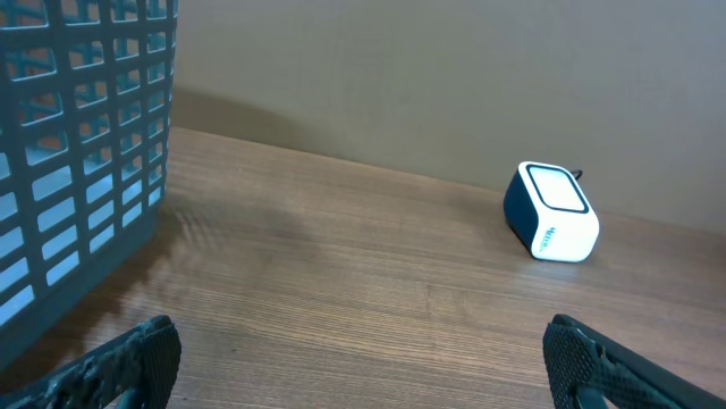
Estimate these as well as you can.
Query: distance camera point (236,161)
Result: Looking through the camera, point (236,161) is about 21.5 in away.
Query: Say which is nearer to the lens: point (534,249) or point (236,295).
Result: Point (534,249) and point (236,295) differ in depth, and the closer of them is point (236,295).
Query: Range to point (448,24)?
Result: Seen from the camera, point (448,24) lies at a depth of 20.4 in.
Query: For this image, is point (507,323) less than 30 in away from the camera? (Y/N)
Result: Y
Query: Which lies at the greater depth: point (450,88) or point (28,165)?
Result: Of point (450,88) and point (28,165), the more distant from the viewpoint is point (450,88).
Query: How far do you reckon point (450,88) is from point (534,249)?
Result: The straight-line distance between point (450,88) and point (534,249) is 10.6 in.
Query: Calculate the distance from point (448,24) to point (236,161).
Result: A string stretched from point (448,24) to point (236,161) would measure 14.3 in.
